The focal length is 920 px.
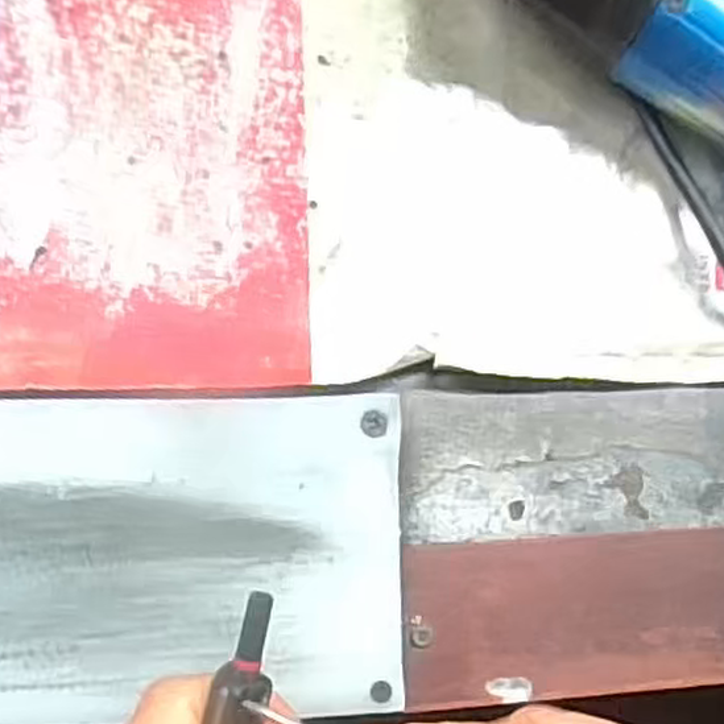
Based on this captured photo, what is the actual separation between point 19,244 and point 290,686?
0.489ft

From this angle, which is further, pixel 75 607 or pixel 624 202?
pixel 624 202

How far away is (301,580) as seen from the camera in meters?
0.263

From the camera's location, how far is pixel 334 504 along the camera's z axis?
10.49 inches

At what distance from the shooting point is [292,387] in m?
0.274

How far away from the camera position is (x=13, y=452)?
26.4cm

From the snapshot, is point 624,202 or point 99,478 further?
point 624,202

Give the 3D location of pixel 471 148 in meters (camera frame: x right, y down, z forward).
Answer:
(0.034, -0.063, 0.294)

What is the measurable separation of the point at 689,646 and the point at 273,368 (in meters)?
0.154

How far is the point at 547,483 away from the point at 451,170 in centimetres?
9.9

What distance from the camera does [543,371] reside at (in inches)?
10.99

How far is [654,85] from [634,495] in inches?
4.66

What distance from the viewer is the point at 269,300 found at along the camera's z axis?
0.924 ft

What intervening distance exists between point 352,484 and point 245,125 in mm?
111

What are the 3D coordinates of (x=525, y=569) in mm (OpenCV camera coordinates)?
(50, 64, 275)

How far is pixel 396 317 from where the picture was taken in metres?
0.280

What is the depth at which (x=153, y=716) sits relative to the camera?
0.222 metres

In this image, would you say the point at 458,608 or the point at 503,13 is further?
the point at 503,13

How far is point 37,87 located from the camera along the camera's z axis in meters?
0.288

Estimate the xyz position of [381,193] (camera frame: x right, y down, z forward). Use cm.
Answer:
(0.6, -4.9, 28.8)

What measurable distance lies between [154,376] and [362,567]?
0.268 ft
